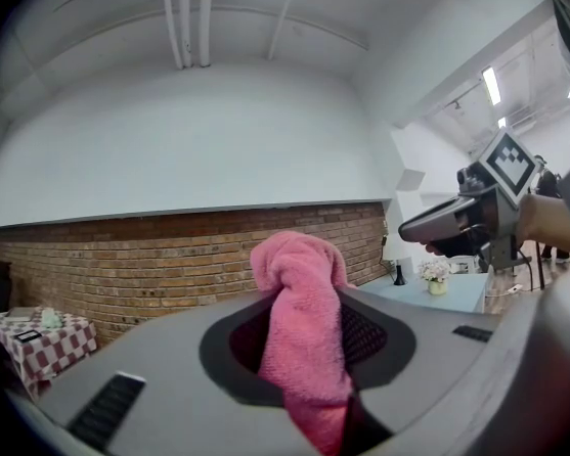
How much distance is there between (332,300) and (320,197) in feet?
3.073

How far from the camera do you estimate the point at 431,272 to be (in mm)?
561

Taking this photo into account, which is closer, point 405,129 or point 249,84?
point 249,84

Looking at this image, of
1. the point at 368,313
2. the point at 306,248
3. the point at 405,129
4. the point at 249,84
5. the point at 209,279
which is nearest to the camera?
the point at 368,313

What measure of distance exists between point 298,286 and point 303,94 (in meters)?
1.600

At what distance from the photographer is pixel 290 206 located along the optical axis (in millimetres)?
983

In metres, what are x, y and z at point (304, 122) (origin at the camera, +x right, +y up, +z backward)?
(0.143, 0.829, -1.039)

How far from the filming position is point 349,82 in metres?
1.306

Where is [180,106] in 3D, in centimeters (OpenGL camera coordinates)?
(-78.2, 85.6, -81.6)

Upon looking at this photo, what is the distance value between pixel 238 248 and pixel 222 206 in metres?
0.281

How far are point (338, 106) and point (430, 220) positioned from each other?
1.608 m

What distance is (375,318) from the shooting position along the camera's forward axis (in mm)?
62

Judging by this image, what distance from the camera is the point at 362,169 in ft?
3.646

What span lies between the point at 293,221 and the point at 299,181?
0.892 ft

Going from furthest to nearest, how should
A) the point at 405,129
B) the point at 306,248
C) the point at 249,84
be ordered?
the point at 405,129 → the point at 249,84 → the point at 306,248

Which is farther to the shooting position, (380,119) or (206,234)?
(380,119)

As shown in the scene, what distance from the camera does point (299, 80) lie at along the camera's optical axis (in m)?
1.118

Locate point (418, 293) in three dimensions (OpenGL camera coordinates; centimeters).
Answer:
(70.3, -37.5, -63.6)

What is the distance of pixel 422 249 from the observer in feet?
3.482

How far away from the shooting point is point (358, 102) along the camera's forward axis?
1273 millimetres

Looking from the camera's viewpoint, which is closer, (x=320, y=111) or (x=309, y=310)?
(x=309, y=310)

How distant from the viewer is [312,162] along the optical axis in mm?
997

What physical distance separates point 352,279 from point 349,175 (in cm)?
79.7
